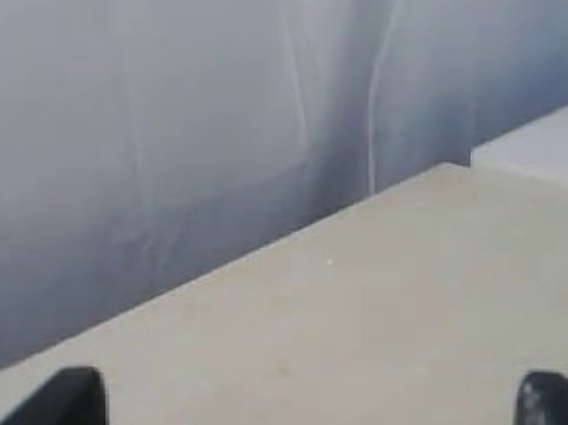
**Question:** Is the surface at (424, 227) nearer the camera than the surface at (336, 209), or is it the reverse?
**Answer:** the surface at (424, 227)

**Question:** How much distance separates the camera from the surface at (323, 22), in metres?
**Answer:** 1.047 metres

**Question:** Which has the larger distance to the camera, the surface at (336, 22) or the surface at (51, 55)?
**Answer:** the surface at (336, 22)

